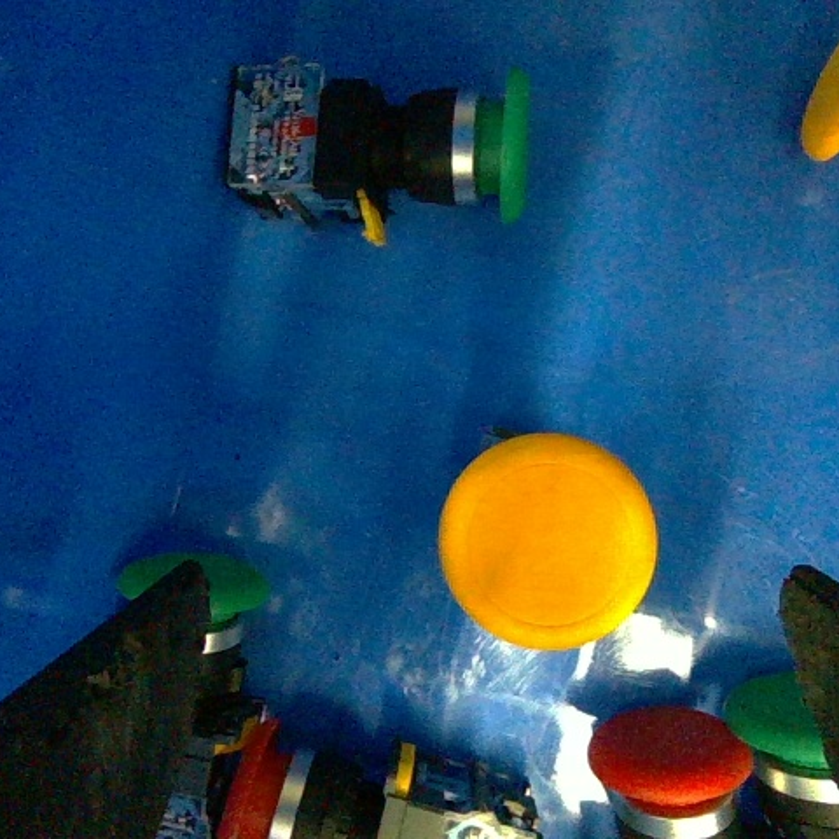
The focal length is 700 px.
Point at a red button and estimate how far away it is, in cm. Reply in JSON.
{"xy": [672, 755], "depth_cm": 15.7}
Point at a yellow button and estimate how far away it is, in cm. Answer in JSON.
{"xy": [546, 542], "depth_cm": 11.7}
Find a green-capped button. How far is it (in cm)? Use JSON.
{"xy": [388, 142], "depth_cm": 16.3}
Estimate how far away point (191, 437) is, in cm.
19.1
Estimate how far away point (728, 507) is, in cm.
18.3
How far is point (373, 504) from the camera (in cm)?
18.8
